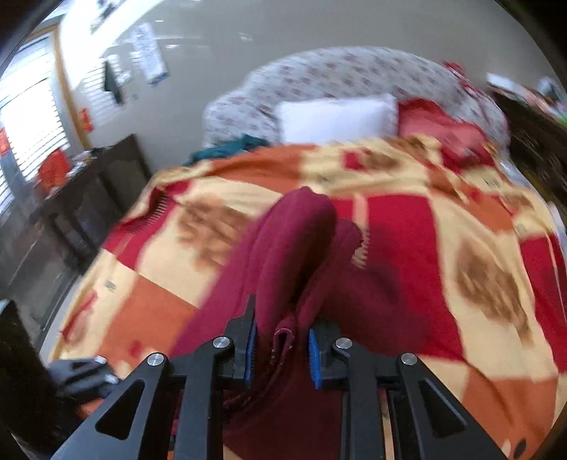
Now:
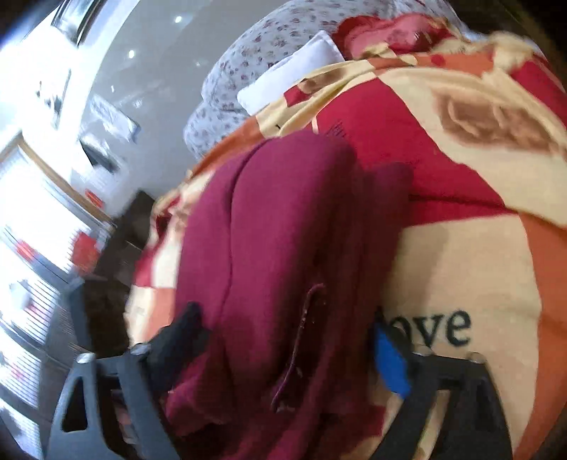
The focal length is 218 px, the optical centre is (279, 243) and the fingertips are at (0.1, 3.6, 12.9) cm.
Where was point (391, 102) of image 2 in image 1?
[430, 233]
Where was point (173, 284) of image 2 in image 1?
[171, 288]
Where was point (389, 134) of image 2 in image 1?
[418, 265]
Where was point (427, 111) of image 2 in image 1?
[449, 255]
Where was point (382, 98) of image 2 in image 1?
[426, 224]
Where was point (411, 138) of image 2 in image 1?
[430, 277]
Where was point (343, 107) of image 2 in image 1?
[393, 212]
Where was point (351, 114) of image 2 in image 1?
[397, 225]
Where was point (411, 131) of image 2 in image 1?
[433, 270]
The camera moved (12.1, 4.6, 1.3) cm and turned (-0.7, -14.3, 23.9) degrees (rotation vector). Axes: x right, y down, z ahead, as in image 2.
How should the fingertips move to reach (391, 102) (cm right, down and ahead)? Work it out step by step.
Same point in image 1: (430, 233)
Lens distortion: too large to triangulate
Estimated depth: about 18.7 cm
Right of the camera: about 12.9 cm
Down from the camera: about -16.2 cm
Offset = (right, down, depth) - fingertips = (12.9, -16.2, 18.7) - (0.1, 3.6, 12.9) = (12.8, -19.8, 5.8) cm
Is that point where the fingertips would close? no
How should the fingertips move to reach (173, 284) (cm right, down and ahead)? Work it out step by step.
Same point in image 1: (171, 288)
Lens distortion: large, but it has little effect on this depth
Corrected for the turn = (171, 288) rotated by (0.7, 14.3, -23.9) degrees = (255, 308)
Parallax in x = 255 - 173 = 82 px
Pixels from centre = 255 - 279 = -24 px
Depth = (focal length * move right - pixels from centre * move ahead) / parallax = (218 * 12.1 - (-24) * 1.3) / 82 = (2637.8 - (-31.2)) / 82 = 2669 / 82 = 32.5 cm
Right of the camera: about -17.6 cm
Down from the camera: about 6.9 cm
Offset = (right, down, depth) - fingertips = (-17.6, 6.9, 32.5) - (0.1, 3.6, 12.9) = (-17.7, 3.3, 19.6) cm
Is that point where the fingertips would close? no
